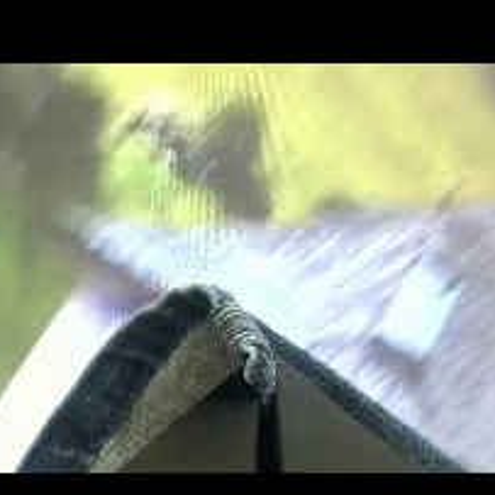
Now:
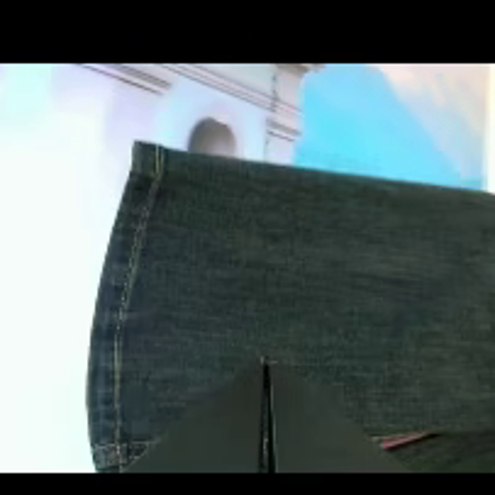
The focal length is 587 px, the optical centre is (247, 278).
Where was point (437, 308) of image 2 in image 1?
out of view
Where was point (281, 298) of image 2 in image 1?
out of view
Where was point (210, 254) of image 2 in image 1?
out of view
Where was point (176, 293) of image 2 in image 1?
out of view
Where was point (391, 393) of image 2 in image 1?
out of view
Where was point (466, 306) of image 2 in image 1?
out of view
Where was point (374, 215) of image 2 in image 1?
out of view
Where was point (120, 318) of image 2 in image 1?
out of view
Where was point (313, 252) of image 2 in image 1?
out of view
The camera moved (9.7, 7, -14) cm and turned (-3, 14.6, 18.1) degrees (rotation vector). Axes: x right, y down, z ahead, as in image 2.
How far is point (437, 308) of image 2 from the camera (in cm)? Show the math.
Match in image 1: out of view, so can't triangulate
Depth by eye ≈ 43.4 cm
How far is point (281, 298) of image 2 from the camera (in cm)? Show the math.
Match in image 1: out of view, so can't triangulate
Depth by eye ≈ 39.1 cm
